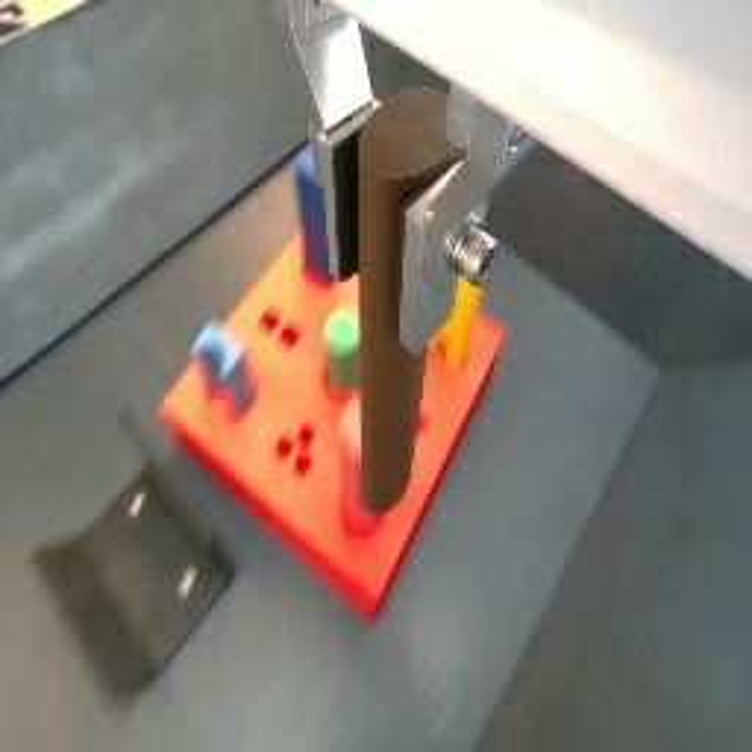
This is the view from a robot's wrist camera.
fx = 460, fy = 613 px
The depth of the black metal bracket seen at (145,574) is 15 in.
